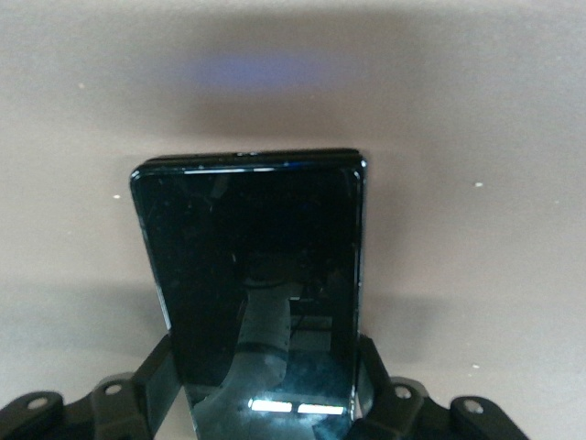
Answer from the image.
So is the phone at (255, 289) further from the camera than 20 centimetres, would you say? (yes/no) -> No.
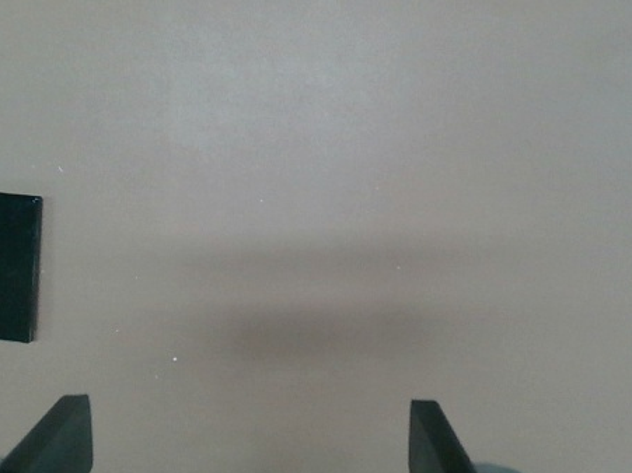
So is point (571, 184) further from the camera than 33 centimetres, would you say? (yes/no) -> Yes.
